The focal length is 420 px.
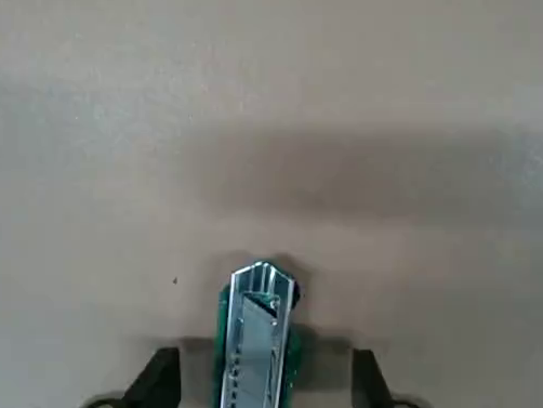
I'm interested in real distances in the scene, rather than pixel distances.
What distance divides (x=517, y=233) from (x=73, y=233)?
159mm

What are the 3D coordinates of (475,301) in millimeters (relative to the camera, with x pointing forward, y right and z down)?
(148, 74, 35)

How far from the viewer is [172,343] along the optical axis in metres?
0.158

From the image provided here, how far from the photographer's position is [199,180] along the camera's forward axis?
14.9 centimetres

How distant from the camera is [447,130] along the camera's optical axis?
0.140m

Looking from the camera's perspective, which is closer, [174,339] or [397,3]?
[397,3]

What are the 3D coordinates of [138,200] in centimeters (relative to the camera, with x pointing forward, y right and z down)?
(15.1, -4.7, -0.1)

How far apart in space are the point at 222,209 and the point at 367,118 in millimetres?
59

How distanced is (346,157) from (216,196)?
0.047 metres

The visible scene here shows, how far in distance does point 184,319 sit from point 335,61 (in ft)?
0.350

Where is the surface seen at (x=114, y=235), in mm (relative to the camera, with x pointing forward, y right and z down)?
(154, -57, 12)

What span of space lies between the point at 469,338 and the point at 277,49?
0.124 metres

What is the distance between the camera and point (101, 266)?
0.156 meters

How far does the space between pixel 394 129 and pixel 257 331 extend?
3.24 inches

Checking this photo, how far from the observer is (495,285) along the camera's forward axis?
14.6cm

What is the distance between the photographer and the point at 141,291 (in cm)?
15.6

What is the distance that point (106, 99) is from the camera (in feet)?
0.483

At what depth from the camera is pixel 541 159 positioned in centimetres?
13.9

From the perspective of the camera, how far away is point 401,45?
13.8cm
